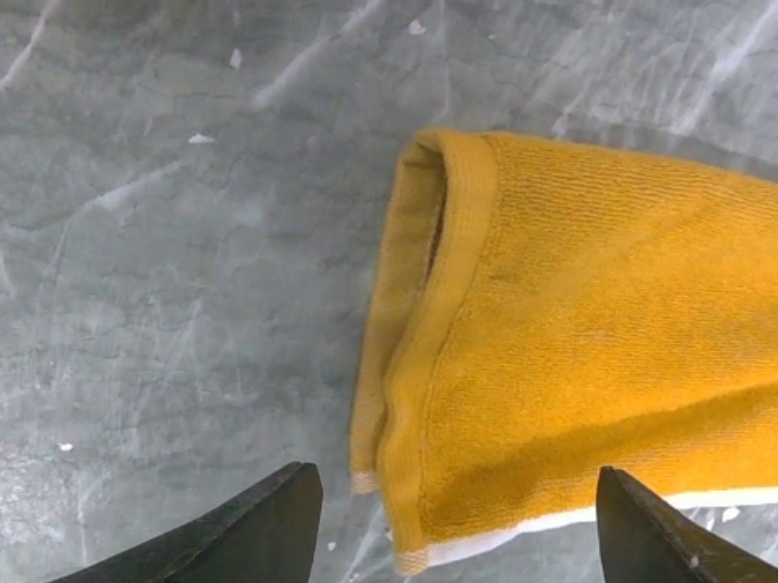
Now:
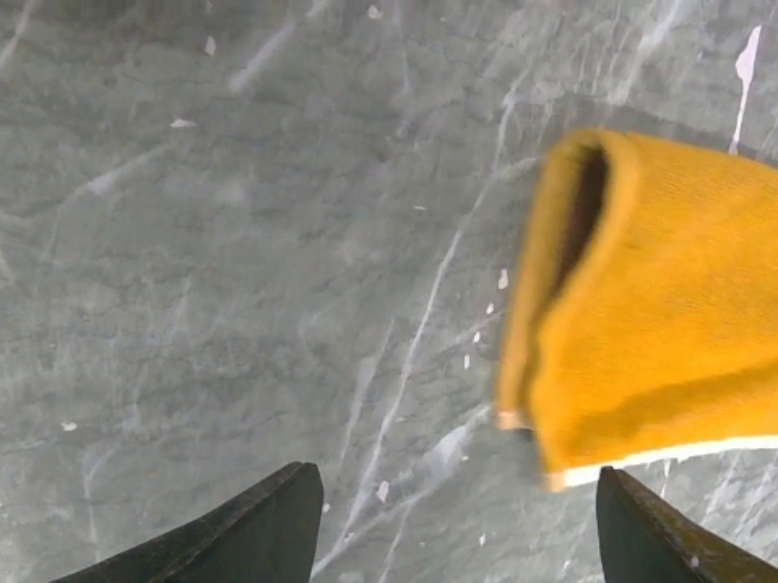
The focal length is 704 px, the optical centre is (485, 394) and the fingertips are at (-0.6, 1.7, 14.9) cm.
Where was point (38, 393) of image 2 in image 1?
[34, 411]
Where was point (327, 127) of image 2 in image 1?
[357, 148]
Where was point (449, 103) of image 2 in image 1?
[493, 127]
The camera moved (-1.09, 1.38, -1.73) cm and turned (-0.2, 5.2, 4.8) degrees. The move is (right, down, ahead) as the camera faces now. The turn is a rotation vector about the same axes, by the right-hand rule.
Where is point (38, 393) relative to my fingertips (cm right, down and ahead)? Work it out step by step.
In image 1: (34, 411)
Lens distortion: small
Corrected for the turn = (34, 411) rotated by (0.2, -5.2, -4.8) degrees = (-59, 453)
Disparity in x = -59 - 38 = -97 px
Pixels from centre = -59 - 485 = -544 px
Depth = (focal length * move right - pixels from centre * move ahead) / disparity = (704 * (-1.09) - (-544) * (-1.73)) / (-97) = (-767.36 - 941.12) / (-97) = -1708.48 / (-97) = 17.6 cm
Right of the camera = (x - centre x) * depth / focal length = (38 - 485) * 17.6 / 704 = -11.2 cm
Down from the camera = (y - centre y) * depth / focal length = (393 - 394) * 17.6 / 704 = 0.0 cm
From the fingertips = (right, down, depth) - fingertips = (-11.2, 0.0, 17.6) - (-0.6, 1.7, 14.9) = (-10.6, -1.7, 2.7) cm
If I closed now, would that point be between the fingertips? no
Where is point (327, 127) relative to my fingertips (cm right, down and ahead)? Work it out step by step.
In image 1: (357, 148)
Lens distortion: small
Corrected for the turn = (357, 148) rotated by (0.2, -5.2, -4.8) degrees = (269, 154)
Disparity in x = 269 - 327 = -58 px
Pixels from centre = 269 - 485 = -216 px
Depth = (focal length * move right - pixels from centre * move ahead) / disparity = (704 * (-1.09) - (-216) * (-1.73)) / (-58) = (-767.36 - 373.68) / (-58) = -1141.04 / (-58) = 19.7 cm
Right of the camera = (x - centre x) * depth / focal length = (327 - 485) * 19.7 / 704 = -4.4 cm
Down from the camera = (y - centre y) * depth / focal length = (127 - 394) * 19.7 / 704 = -7.5 cm
From the fingertips = (right, down, depth) - fingertips = (-4.4, -7.5, 19.7) - (-0.6, 1.7, 14.9) = (-3.8, -9.2, 4.8) cm
If I closed now, would that point be between the fingertips? no
